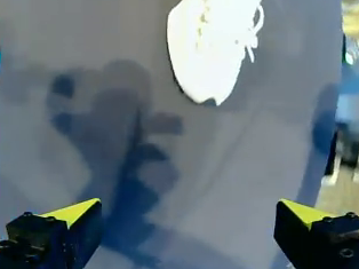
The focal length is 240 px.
Farther one, the sneaker seen at [215, 16] or the spot at pixel [150, 167]? Return JSON. -> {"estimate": "spot at pixel [150, 167]"}
Estimate, in the real 3D scene, the distance from the spot at pixel [214, 20] to the sneaker seen at [215, 16]. Report lengths in centimetres. Return JSON. -> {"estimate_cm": 0.6}
Tell me the distance between the camera and the spot at pixel [255, 168]. Report lengths in centimetres. Return JSON. -> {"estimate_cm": 40.6}
